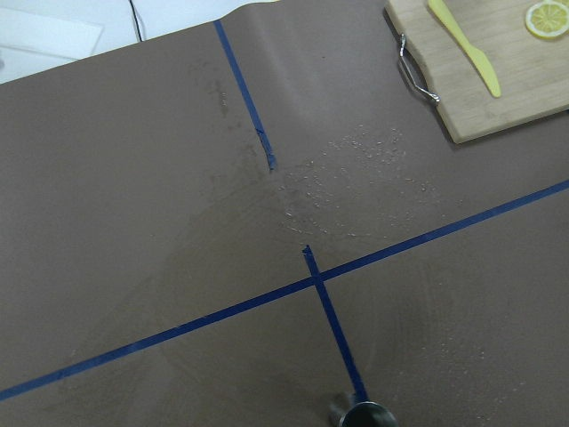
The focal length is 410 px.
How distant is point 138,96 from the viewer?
55.6 cm

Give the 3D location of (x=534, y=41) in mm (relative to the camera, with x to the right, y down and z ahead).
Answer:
(343, -239, 564)

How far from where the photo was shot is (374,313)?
1.536ft

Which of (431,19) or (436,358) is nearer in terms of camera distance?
(436,358)

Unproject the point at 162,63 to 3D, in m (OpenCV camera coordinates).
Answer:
(-0.170, -0.211, 0.573)

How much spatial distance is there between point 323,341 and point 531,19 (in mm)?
522

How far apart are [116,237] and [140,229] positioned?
30 mm

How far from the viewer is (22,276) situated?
481 millimetres

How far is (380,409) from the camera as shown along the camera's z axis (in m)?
0.339

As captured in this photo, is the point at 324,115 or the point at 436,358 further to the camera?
the point at 324,115

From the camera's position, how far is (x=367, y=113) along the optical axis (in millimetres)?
549

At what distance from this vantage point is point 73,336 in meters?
0.461

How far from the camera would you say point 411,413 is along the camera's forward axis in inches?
17.14

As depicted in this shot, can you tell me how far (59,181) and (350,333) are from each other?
40.0cm

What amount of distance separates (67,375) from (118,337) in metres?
0.065

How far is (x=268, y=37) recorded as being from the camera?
58.6 centimetres

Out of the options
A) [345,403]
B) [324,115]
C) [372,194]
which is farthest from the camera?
[324,115]

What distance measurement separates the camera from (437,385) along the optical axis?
17.48 inches

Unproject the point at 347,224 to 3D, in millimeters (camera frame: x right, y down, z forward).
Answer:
(75, 11, 501)

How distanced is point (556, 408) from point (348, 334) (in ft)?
0.762

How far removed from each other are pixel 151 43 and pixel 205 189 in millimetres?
240

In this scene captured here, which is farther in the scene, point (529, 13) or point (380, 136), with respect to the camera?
point (529, 13)

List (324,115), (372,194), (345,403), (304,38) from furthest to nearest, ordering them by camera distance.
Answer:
(304,38)
(324,115)
(372,194)
(345,403)
